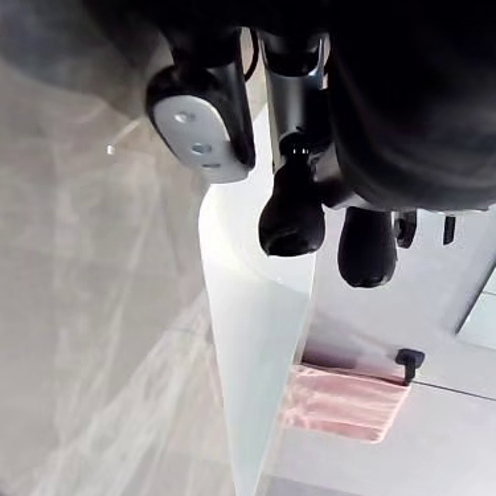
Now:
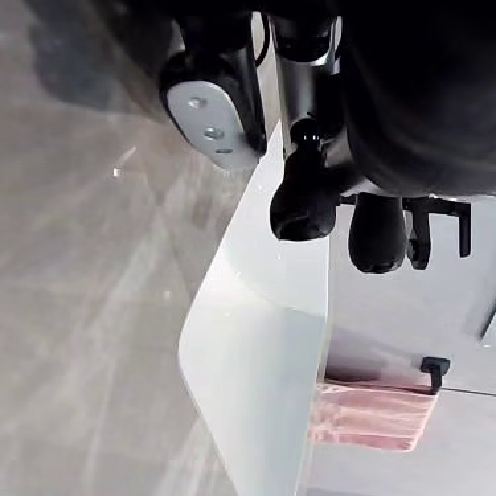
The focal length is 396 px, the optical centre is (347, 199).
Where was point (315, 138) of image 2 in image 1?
moved
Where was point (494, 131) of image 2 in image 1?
on the gripper
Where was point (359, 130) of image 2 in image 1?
on the gripper
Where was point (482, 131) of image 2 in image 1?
on the gripper
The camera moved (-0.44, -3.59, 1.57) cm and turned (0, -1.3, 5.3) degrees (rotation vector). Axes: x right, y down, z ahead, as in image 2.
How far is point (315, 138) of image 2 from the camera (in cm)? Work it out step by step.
Same point in image 1: it moved, so can't triangulate
Depth ≈ 10.2 cm
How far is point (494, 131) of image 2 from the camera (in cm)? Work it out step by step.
Same point in image 1: it moves with the camera, so can't triangulate
Depth ≈ 5.9 cm
